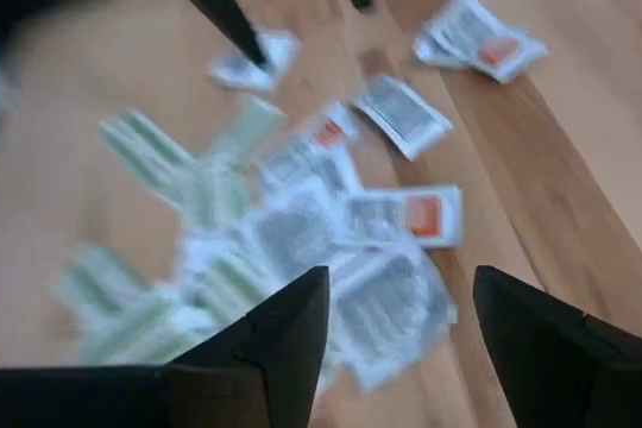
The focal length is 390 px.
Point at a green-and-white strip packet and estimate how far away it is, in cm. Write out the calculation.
Position in the image: (156, 159)
Endpoints: (131, 172), (167, 137)
Span in pixels = √((167 − 131)² + (172 − 137)²) = 50 px
Physical span ≈ 3.3 cm
Depth = focal length × physical span / span in pixels = 390 × 3.3 / 50 = 25.7 cm
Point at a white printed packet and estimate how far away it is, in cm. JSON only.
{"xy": [415, 125], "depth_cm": 21.5}
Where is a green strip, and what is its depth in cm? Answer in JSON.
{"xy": [124, 153], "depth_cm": 27.0}
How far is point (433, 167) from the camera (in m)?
0.203
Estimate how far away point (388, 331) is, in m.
0.170
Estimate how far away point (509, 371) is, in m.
0.085
